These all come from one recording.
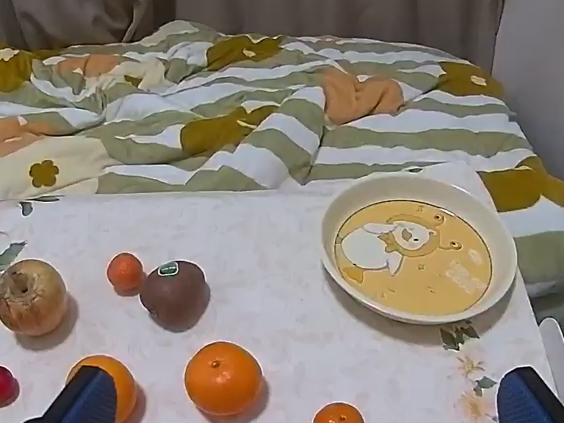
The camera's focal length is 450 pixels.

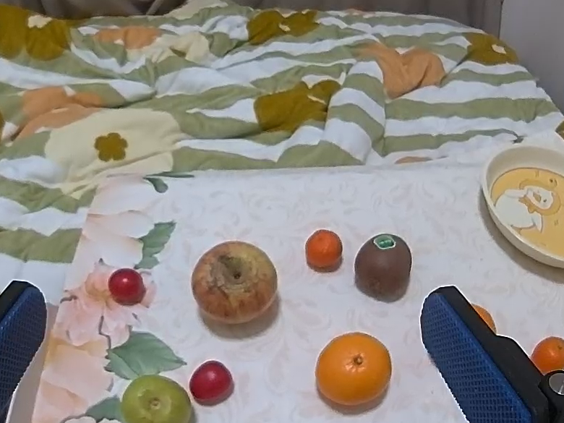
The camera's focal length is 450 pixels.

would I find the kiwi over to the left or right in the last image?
right
